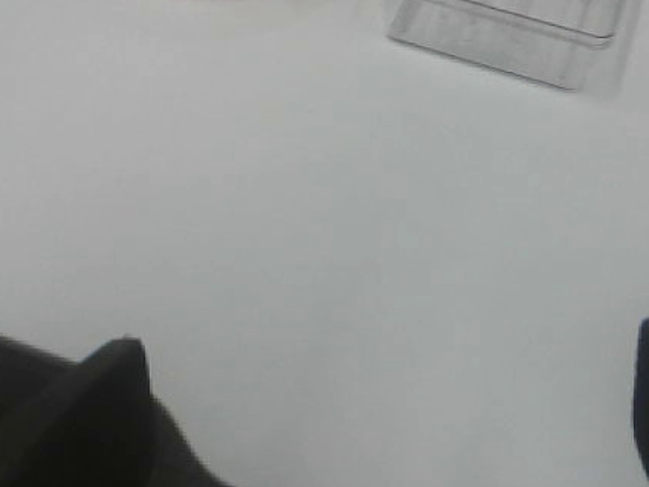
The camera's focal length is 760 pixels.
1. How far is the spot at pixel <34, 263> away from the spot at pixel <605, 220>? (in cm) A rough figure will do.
approximately 29 cm
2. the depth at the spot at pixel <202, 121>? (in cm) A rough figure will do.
approximately 42 cm
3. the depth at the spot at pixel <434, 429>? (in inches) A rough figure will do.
approximately 14 in
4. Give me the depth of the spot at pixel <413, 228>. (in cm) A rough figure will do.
approximately 39 cm
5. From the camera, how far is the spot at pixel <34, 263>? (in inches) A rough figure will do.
approximately 15 in
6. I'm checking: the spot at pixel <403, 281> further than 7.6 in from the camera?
yes
